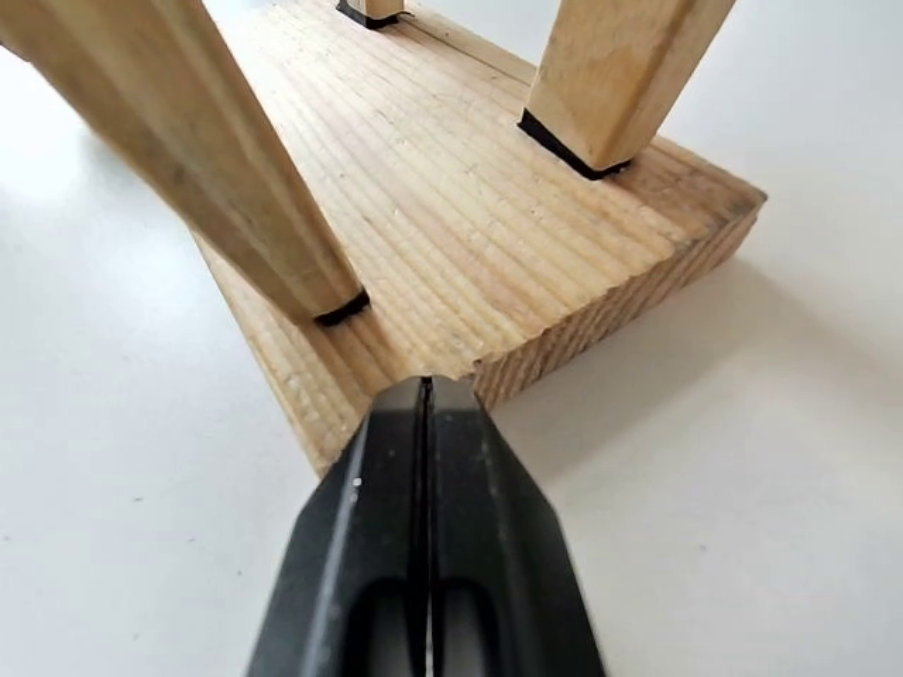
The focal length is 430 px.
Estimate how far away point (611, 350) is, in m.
0.123
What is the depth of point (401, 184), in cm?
13.8
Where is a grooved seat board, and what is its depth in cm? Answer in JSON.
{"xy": [500, 261], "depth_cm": 11.6}
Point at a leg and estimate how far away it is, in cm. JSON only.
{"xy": [148, 71], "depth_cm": 6.0}
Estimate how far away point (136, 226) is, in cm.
16.7
